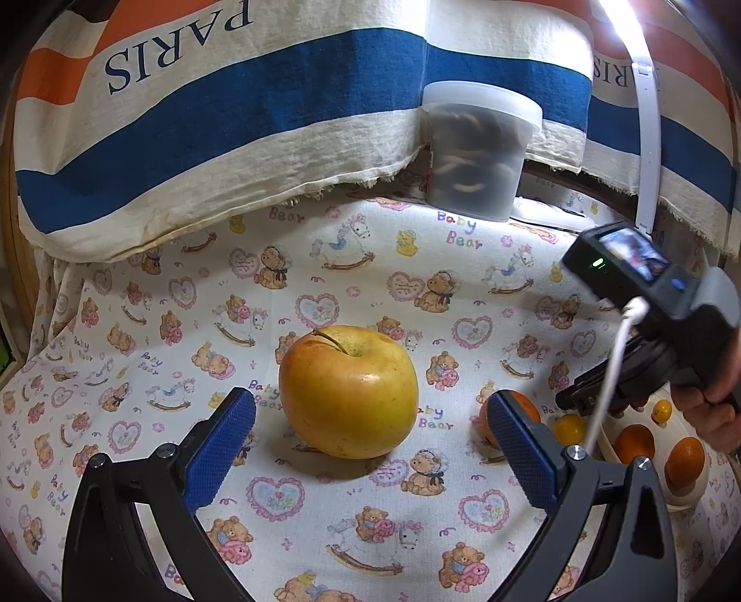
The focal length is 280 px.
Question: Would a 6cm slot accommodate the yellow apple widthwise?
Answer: no

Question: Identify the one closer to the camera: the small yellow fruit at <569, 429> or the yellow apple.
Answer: the yellow apple

